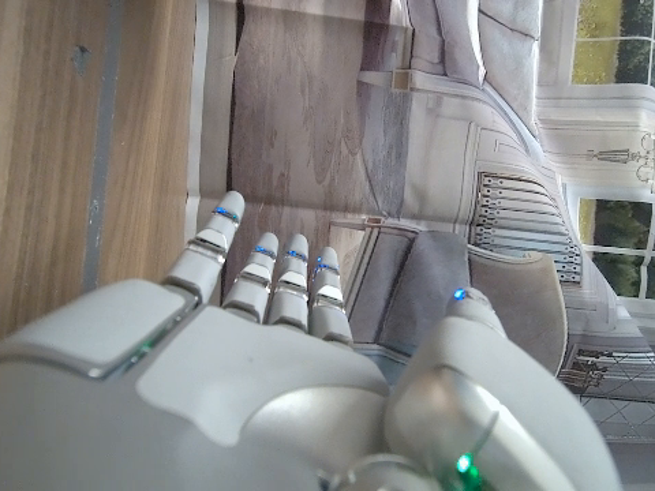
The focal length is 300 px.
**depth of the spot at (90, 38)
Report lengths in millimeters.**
about 202 mm

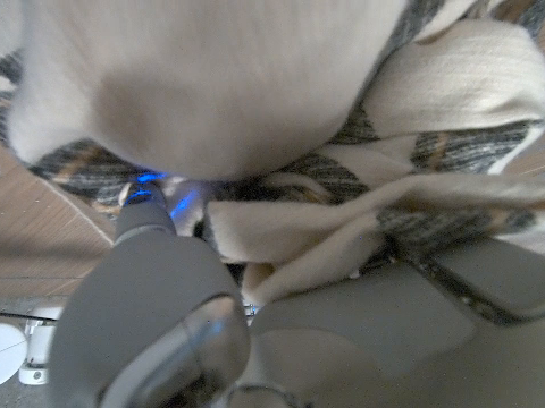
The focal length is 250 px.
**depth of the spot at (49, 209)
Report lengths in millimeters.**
about 282 mm

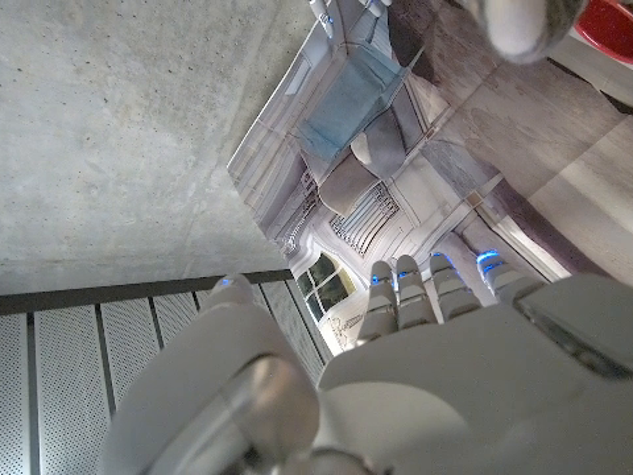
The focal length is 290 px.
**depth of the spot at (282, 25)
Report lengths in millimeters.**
about 968 mm

